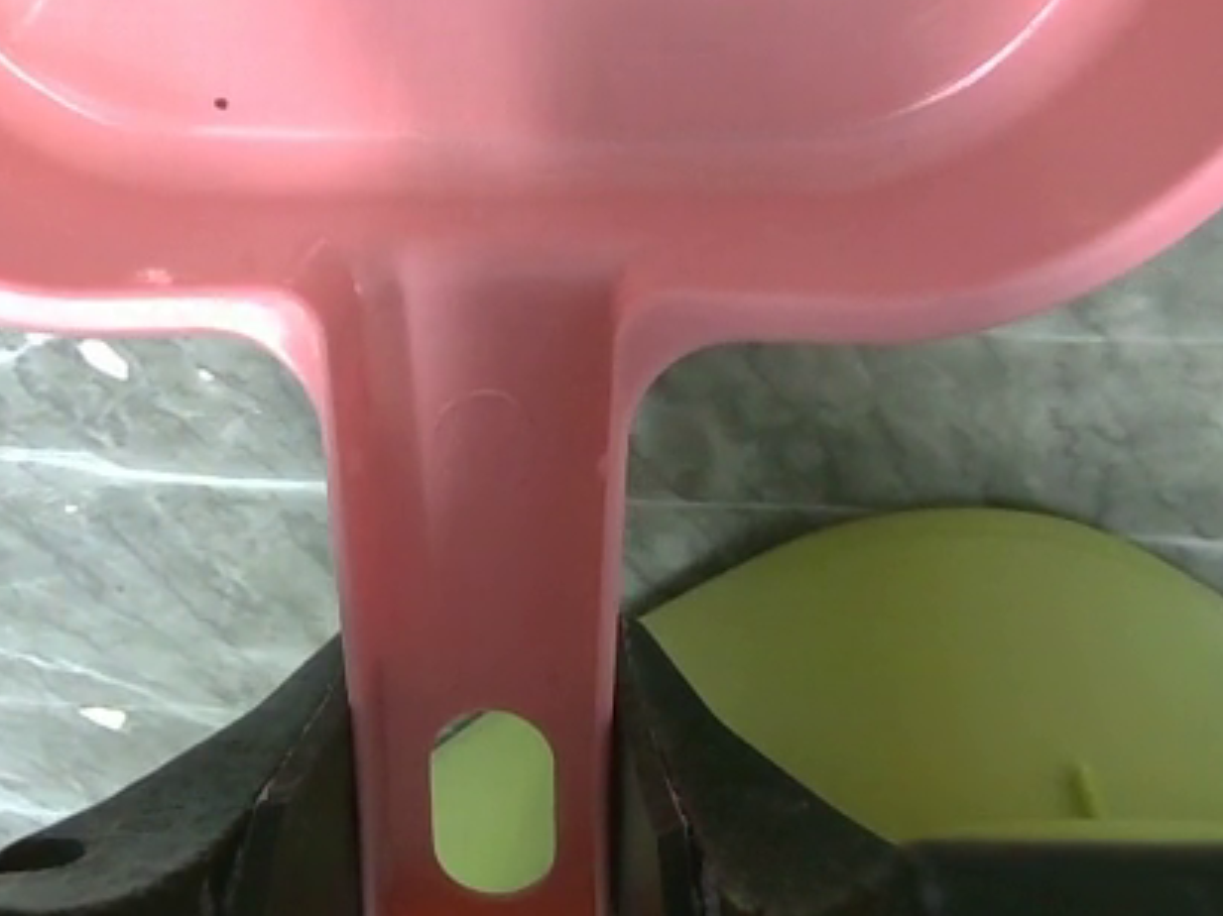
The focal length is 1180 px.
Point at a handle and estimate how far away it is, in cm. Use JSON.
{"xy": [468, 408], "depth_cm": 10.4}
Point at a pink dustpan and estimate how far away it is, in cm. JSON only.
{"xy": [489, 102], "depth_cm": 11.6}
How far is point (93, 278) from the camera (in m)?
0.100
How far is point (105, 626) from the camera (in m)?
0.230
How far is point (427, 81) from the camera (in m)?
0.116
